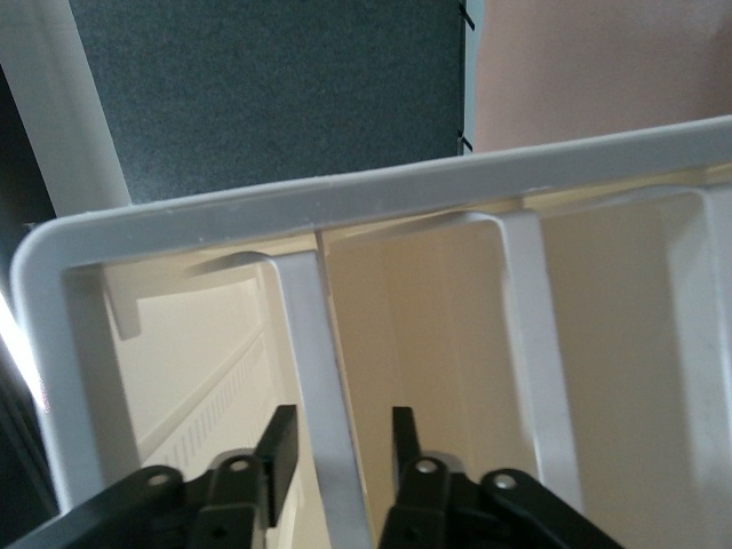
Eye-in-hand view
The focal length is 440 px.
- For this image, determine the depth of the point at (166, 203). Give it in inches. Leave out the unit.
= 4.5
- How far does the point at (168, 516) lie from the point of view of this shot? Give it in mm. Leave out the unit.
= 105
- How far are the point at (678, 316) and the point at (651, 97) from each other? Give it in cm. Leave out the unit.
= 19.0
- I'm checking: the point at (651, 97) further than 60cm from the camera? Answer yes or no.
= no
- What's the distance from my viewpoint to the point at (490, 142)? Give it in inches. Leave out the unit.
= 21.1
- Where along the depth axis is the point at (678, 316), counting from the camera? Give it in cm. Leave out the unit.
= 16.1
